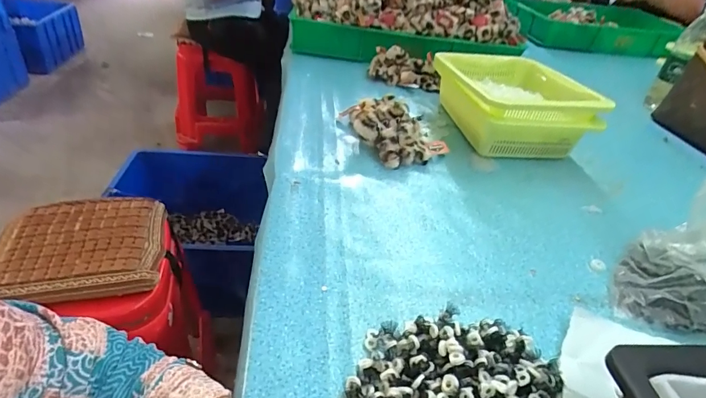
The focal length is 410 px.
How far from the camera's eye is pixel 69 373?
25.8cm

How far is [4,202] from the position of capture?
4.688 feet

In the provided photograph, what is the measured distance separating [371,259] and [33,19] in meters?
2.07

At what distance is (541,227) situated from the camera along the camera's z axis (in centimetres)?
52.6

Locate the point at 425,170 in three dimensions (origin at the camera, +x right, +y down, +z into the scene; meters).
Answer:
(0.106, -0.042, 0.606)

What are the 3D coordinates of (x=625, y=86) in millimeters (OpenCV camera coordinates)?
(630, -259, 957)

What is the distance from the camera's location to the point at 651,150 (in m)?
0.72

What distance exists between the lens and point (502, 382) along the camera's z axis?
1.062 ft

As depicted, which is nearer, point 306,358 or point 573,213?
point 306,358

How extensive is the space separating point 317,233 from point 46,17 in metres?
2.00

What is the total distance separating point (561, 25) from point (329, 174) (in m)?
0.95

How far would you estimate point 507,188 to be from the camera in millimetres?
593

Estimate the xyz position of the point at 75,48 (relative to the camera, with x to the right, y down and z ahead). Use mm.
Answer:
(-1288, -696, 1920)

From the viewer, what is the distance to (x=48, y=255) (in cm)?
68.0

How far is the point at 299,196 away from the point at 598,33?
42.43 inches

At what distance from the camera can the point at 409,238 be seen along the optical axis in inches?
19.09

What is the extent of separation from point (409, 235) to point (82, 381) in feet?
1.10

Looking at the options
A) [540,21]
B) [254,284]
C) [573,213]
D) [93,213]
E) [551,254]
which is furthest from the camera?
[540,21]

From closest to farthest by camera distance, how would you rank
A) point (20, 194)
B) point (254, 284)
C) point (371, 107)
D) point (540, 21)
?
point (254, 284)
point (371, 107)
point (540, 21)
point (20, 194)

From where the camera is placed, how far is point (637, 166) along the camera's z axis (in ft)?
2.21

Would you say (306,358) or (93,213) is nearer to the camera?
(306,358)

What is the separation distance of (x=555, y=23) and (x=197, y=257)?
3.816 ft

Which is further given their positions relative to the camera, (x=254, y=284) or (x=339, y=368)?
(x=254, y=284)
